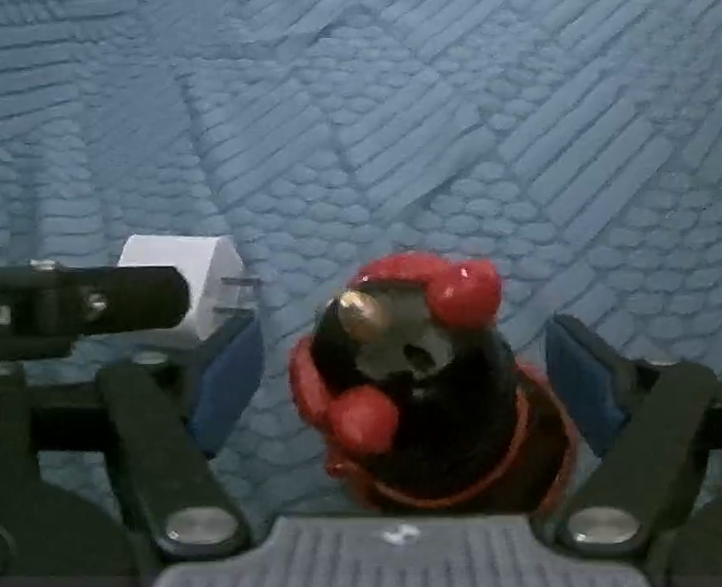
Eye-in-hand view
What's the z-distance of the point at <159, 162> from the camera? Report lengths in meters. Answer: The depth is 0.332 m.
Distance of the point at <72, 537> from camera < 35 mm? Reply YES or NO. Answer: NO
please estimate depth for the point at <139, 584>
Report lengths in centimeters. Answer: I'd say 5.4 cm.
